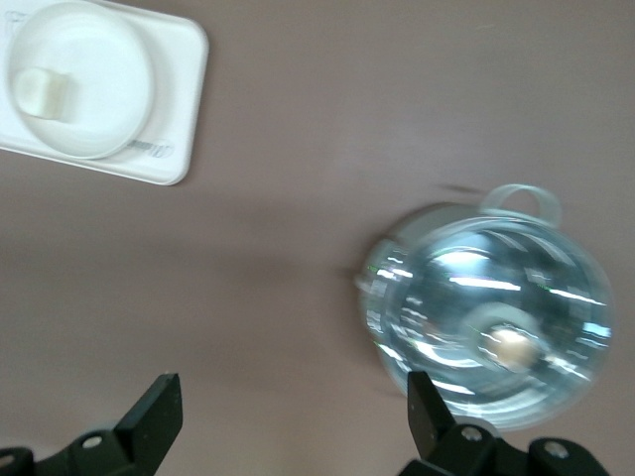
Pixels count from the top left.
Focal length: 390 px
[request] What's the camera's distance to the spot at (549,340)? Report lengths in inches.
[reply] Approximately 17.8 inches.
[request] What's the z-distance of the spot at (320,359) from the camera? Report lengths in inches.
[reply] 22.5 inches from the camera.
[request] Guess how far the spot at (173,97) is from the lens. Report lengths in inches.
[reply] Roughly 20.5 inches from the viewpoint.
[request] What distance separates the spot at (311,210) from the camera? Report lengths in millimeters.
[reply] Around 536 millimeters.
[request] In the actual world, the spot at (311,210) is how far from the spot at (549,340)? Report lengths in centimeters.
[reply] approx 33.7 centimeters
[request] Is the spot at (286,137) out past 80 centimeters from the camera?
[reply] no
